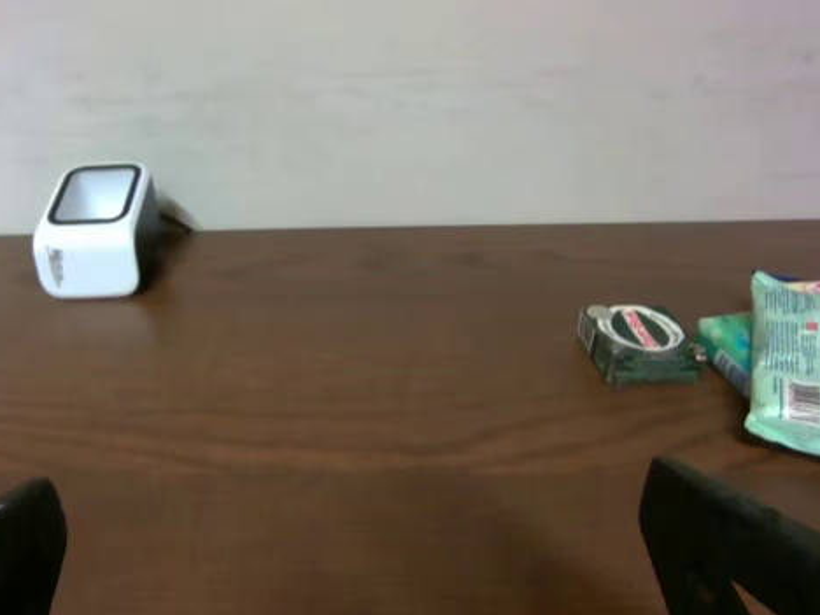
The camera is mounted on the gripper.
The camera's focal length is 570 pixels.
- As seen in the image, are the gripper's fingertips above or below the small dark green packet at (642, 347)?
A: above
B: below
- B
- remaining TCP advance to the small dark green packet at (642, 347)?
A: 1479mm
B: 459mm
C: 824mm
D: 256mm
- D
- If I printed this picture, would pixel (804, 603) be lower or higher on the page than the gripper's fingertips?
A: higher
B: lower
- B
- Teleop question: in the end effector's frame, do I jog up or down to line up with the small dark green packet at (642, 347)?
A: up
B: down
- B
